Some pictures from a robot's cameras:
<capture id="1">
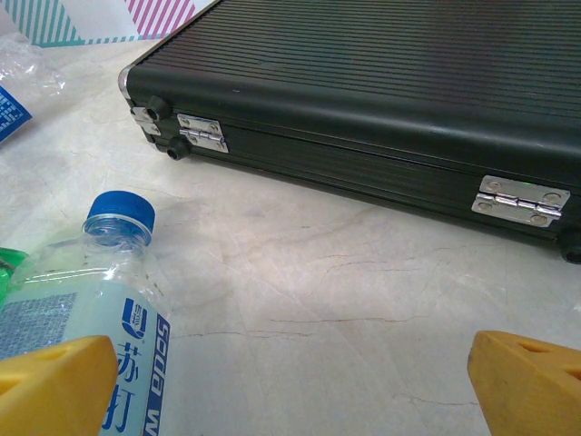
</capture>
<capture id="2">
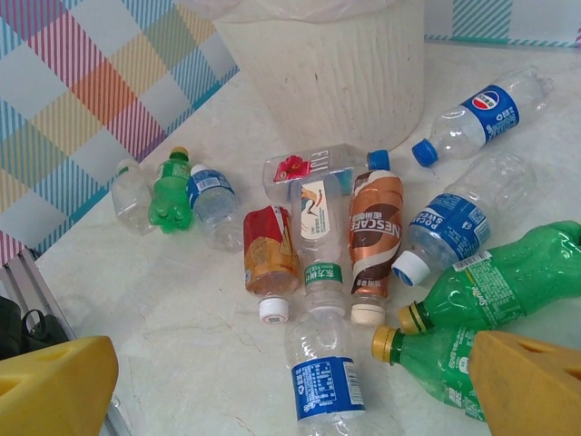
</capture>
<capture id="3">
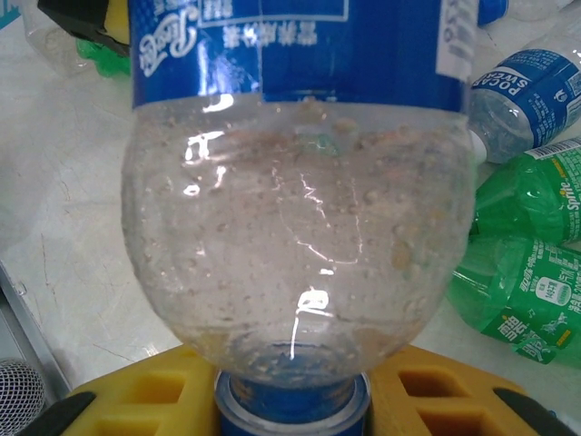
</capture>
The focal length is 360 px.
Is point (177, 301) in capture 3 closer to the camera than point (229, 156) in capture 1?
Yes
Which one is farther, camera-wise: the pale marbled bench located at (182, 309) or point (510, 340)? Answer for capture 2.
The pale marbled bench located at (182, 309)
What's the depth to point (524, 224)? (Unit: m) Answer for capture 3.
0.207 m
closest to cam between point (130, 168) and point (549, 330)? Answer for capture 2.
Point (549, 330)
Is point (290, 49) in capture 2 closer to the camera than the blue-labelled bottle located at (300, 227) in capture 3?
No
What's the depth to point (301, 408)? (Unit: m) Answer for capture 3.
0.059 m
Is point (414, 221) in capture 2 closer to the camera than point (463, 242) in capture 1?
No
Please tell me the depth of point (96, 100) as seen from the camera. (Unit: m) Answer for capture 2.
0.664 m
